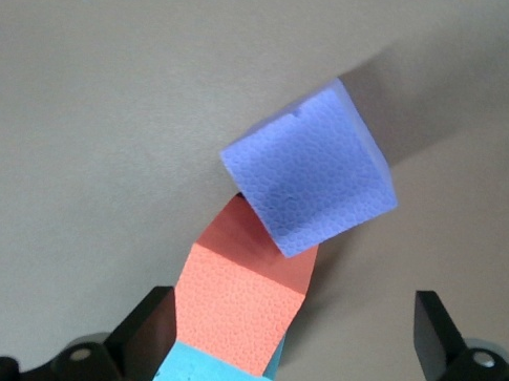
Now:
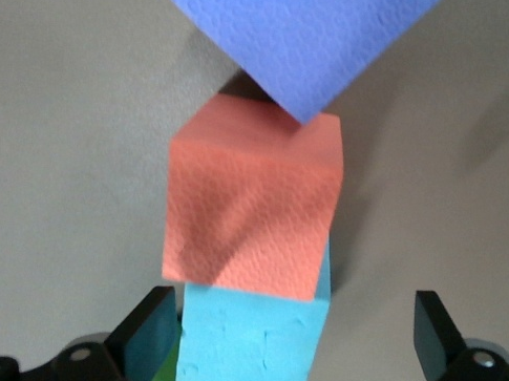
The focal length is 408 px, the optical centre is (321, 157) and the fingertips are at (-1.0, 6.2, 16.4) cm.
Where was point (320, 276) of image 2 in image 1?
[271, 360]
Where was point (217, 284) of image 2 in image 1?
[195, 346]
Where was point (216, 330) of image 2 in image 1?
[183, 378]
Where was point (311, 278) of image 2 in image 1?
[263, 361]
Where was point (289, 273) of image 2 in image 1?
[248, 353]
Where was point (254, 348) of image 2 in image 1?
out of view
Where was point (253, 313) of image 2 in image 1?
[214, 374]
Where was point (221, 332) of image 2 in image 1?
out of view
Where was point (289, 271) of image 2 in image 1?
[249, 351]
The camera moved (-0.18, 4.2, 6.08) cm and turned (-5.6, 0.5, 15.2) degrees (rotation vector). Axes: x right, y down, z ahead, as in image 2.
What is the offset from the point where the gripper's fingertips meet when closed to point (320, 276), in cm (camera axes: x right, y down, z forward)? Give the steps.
Match in image 1: (271, 360)
Lens distortion: small
With the camera's turn undone = (271, 360) rotated by (5.6, -0.5, -15.2) degrees = (317, 319)
Shift in y = 319 − 276 = 43 px
Pixels from centre = 319 − 157 = 162 px
Depth = (focal length × move down − pixels from centre × move ahead) ÷ shift = (408 × 4.2 − 162 × 6.08) ÷ 43 = (1713.6 − 984.96) ÷ 43 = 728.64 ÷ 43 = 16.9 cm
Right of the camera = (x − centre x) × depth ÷ focal length = (320 − 321) × 16.9 ÷ 408 = 0.0 cm
Down from the camera = (y − centre y) × depth ÷ focal length = (276 − 157) × 16.9 ÷ 408 = 4.9 cm
From the fingertips = (right, down, depth) − fingertips = (0.0, 4.9, 16.9) − (-1.0, 6.2, 16.4) = (1.0, -1.3, 0.5) cm
Would the fingertips close on that exact spot? maybe
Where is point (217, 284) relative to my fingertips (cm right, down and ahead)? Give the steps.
Match in image 1: (195, 346)
Lens distortion: small
With the camera's turn undone = (195, 346) rotated by (5.6, -0.5, -15.2) degrees = (243, 326)
Shift in y = 326 − 284 = 42 px
Pixels from centre = 326 − 157 = 169 px
Depth = (focal length × move down − pixels from centre × move ahead) ÷ shift = (408 × 4.2 − 169 × 6.08) ÷ 42 = (1713.6 − 1027.52) ÷ 42 = 686.08 ÷ 42 = 16.3 cm
Right of the camera = (x − centre x) × depth ÷ focal length = (217 − 321) × 16.3 ÷ 408 = -4.2 cm
Down from the camera = (y − centre y) × depth ÷ focal length = (284 − 157) × 16.3 ÷ 408 = 5.1 cm
From the fingertips = (right, down, depth) − fingertips = (-4.2, 5.1, 16.3) − (-1.0, 6.2, 16.4) = (-3.2, -1.1, -0.1) cm
Would the fingertips close on that exact spot? maybe
